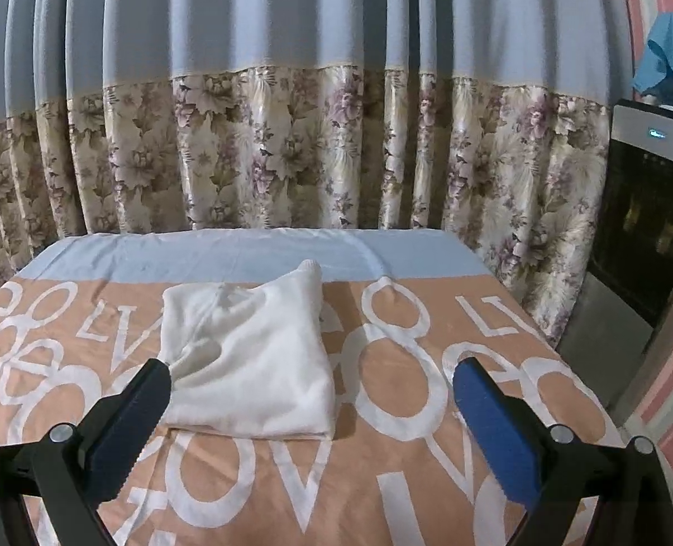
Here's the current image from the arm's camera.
Question: Find the floral curtain. Give the pixel, then the depth in meters.
Answer: x=280, y=154, 0.840 metres

Question: Looking at this photo, what's the depth of the surface at x=548, y=246, in meters? Just the number.
Answer: 0.862

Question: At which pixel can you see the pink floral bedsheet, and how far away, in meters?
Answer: Not in this picture

Question: Point to the lettered bedsheet.
Answer: x=364, y=534

Question: Point to the folded white garment, then give the depth in meters.
Answer: x=252, y=361, 0.353 metres

